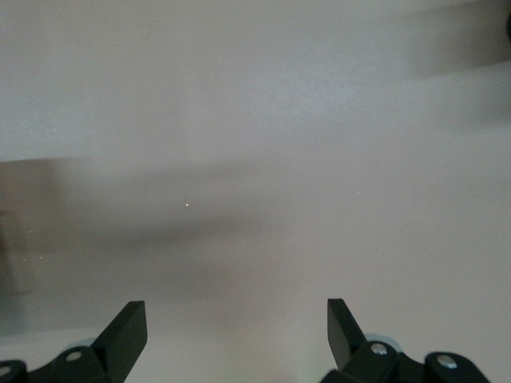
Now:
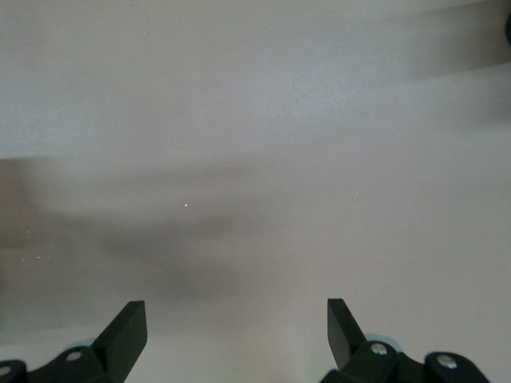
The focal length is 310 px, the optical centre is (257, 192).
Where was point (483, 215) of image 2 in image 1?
[484, 214]
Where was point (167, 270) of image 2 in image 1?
[168, 269]
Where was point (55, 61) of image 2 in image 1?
[56, 61]
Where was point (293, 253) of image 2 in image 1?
[294, 252]
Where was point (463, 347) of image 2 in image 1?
[465, 347]
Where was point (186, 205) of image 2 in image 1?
[187, 205]
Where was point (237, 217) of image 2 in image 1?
[238, 217]
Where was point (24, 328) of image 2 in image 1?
[25, 328]
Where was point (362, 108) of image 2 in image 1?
[363, 108]
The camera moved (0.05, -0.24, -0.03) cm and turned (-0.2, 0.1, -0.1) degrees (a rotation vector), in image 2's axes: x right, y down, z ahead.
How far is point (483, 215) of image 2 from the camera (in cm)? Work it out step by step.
Match in image 1: (484, 214)
Lens distortion: small
Without the rotation = (484, 214) rotated by (0.2, -0.1, 0.1) degrees = (483, 213)
Parallax in y = 213 - 215 = -2 px, too small to triangulate
Estimated depth ≈ 56.3 cm
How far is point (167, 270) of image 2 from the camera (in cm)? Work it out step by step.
Match in image 1: (168, 269)
Lens distortion: small
Without the rotation = (168, 269) rotated by (0.2, -0.1, 0.1) degrees = (167, 268)
Parallax in y = 268 - 270 = -2 px, too small to triangulate
Estimated depth ≈ 60.2 cm
